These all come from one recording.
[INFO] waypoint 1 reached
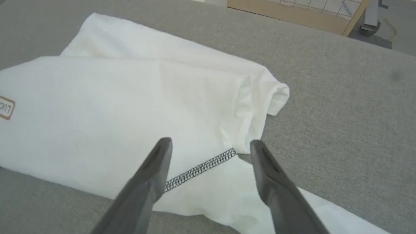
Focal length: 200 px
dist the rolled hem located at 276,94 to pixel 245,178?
approximately 3.3 inches
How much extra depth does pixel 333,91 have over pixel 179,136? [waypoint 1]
approximately 1.6 inches
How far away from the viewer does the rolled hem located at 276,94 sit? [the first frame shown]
approximately 7.4 inches
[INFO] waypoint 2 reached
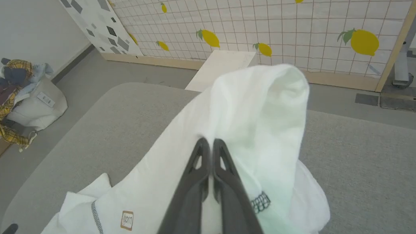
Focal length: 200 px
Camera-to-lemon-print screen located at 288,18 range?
approximately 27.6 inches
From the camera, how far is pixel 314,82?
approximately 33.2 inches
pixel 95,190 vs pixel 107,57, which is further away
pixel 107,57
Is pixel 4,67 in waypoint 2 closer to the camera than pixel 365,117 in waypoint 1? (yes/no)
no
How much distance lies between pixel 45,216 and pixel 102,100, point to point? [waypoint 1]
approximately 4.8 inches
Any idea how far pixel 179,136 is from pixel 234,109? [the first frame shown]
approximately 2.1 inches
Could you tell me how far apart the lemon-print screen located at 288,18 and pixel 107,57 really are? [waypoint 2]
approximately 56.9 inches
